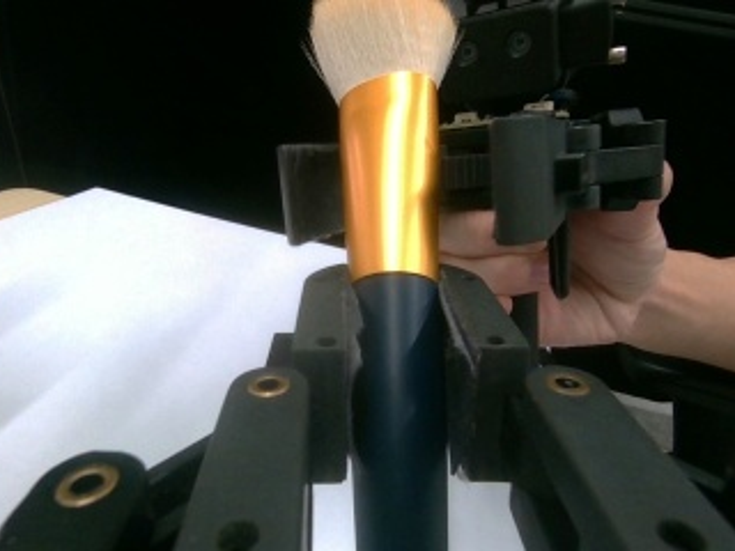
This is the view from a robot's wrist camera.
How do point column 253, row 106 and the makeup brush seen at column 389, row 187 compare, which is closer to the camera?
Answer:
makeup brush seen at column 389, row 187
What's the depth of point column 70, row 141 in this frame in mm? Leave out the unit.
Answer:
1093
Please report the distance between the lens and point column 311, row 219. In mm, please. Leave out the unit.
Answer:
122
